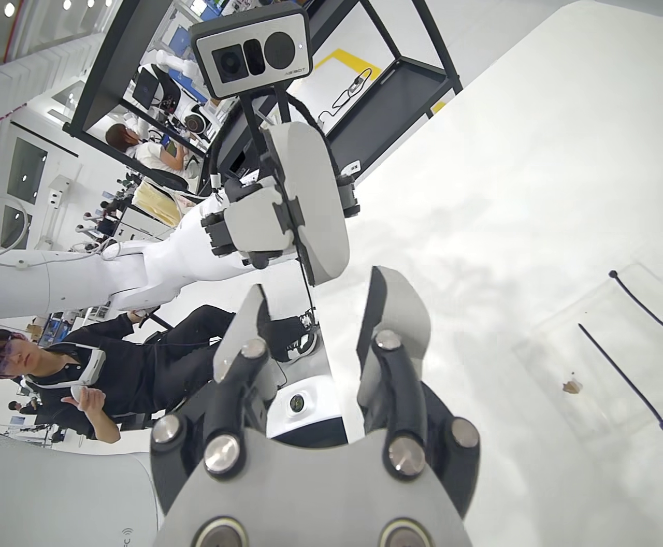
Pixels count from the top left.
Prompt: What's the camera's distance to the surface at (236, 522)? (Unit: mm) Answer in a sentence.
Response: Its depth is about 49 mm.

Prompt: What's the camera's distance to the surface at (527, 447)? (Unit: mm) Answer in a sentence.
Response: Its depth is about 201 mm.

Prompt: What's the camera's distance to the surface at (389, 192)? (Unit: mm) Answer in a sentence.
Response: Its depth is about 415 mm.

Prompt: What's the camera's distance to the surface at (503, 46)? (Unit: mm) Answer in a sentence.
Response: Its depth is about 1134 mm.

